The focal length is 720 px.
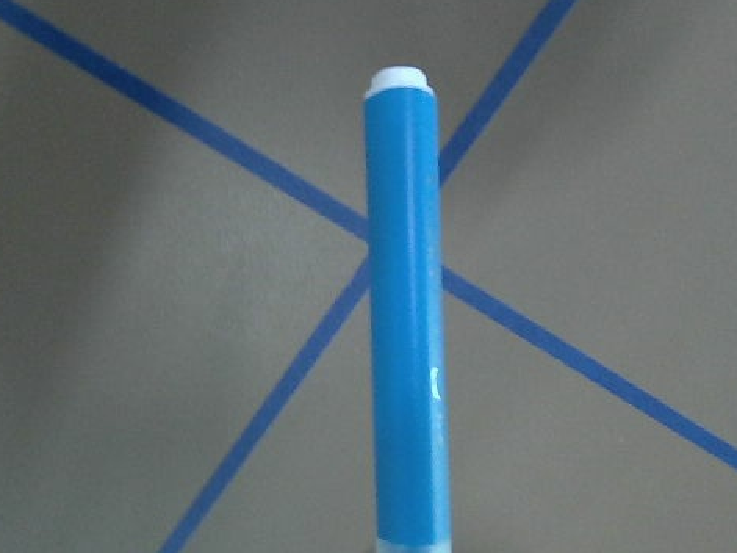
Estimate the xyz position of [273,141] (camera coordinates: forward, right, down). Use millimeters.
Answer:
(323, -43, -60)

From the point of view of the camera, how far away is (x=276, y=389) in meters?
0.364

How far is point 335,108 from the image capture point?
319mm

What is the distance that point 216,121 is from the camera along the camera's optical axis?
319 millimetres

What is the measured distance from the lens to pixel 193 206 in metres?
0.331

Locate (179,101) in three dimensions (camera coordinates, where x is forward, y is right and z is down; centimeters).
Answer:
(31.5, -8.2, -7.6)

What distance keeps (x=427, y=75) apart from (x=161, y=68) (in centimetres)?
11.4

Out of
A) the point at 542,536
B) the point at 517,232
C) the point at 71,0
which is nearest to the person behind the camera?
the point at 71,0

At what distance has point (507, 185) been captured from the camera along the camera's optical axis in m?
0.333

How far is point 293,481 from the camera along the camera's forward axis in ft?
1.260

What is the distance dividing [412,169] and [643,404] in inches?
11.25

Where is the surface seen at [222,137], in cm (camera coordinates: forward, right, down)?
(32.1, -6.4, -6.2)

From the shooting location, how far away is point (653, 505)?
397mm

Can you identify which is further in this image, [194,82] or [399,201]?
[194,82]

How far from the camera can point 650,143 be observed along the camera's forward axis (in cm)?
32.9

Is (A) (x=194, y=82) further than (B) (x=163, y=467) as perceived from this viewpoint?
No

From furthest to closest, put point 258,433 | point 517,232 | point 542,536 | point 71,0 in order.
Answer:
point 542,536 → point 258,433 → point 517,232 → point 71,0

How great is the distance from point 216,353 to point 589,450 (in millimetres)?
201

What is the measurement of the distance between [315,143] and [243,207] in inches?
1.75

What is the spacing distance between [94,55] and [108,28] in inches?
0.50

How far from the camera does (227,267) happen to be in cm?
34.1
